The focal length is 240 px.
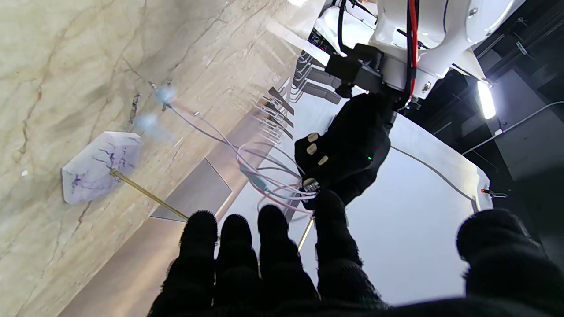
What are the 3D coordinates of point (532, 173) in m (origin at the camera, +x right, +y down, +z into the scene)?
(2.606, 0.158, 2.451)

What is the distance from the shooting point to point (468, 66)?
1.871 metres

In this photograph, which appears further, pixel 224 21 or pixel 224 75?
pixel 224 75

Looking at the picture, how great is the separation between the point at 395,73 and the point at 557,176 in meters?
3.235

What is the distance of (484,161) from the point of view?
3.044 metres

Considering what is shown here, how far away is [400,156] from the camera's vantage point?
1159 mm

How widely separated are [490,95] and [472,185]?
2.750m

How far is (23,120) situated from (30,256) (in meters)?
0.182

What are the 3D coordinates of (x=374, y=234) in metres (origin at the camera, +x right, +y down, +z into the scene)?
(0.324, 0.266, 0.841)

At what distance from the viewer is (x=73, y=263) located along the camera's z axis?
1.148 ft

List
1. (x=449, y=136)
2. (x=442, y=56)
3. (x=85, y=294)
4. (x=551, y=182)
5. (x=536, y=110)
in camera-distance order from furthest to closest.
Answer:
(x=449, y=136) → (x=536, y=110) → (x=551, y=182) → (x=85, y=294) → (x=442, y=56)

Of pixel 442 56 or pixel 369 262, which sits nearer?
pixel 442 56

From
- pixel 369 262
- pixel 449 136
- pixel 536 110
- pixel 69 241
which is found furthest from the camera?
pixel 449 136

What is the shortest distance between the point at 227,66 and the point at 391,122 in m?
0.310

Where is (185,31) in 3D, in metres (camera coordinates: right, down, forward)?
(-0.111, -0.147, 0.276)

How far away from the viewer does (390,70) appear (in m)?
0.223

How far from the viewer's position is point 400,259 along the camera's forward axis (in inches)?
32.41

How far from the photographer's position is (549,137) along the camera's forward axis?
246.9cm

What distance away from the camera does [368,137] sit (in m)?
0.235

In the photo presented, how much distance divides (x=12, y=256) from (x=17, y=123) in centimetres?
16.2

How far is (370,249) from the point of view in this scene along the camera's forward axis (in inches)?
31.46

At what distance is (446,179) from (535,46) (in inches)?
155.51
